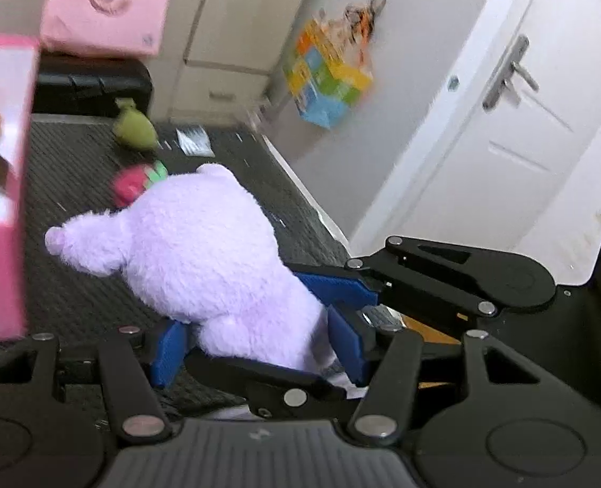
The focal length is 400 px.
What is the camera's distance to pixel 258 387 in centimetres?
12.6

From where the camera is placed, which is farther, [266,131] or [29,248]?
[266,131]

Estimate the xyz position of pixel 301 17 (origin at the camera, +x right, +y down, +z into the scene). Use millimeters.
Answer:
(19, -757, 1178)

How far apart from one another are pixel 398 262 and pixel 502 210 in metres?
1.32

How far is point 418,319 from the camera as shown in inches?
6.57

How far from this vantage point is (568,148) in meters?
1.22

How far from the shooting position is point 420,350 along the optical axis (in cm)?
10.0

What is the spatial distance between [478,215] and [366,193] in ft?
1.63

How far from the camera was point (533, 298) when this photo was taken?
15.1 centimetres

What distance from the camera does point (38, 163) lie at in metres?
0.33

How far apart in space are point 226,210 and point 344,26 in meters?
1.01

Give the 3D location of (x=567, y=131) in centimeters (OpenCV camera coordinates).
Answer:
(96.9, -37.6, 113.4)

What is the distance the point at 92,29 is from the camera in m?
0.75

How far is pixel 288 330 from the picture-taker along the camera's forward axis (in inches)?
5.74

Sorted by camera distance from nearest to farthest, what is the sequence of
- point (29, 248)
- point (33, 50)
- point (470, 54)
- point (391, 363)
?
point (391, 363) < point (29, 248) < point (33, 50) < point (470, 54)

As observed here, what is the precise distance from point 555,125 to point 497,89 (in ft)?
1.37

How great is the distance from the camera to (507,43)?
772mm

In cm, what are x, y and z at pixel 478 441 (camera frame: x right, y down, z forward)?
(3.1, 3.4, 5.7)

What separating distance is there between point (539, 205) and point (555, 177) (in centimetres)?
14.1

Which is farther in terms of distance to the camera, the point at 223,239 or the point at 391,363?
the point at 223,239

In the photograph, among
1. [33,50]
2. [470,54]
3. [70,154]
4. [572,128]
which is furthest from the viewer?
[572,128]

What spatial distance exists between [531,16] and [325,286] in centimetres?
97.6

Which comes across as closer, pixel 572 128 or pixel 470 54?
pixel 470 54
